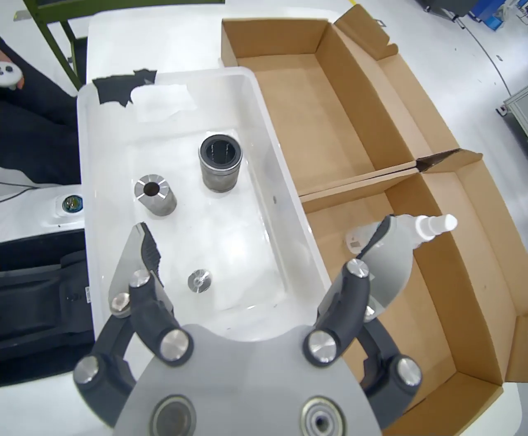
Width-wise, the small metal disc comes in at 1.0in.
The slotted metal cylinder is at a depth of 9.4in.
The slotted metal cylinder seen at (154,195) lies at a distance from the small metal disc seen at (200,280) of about 4.6in.
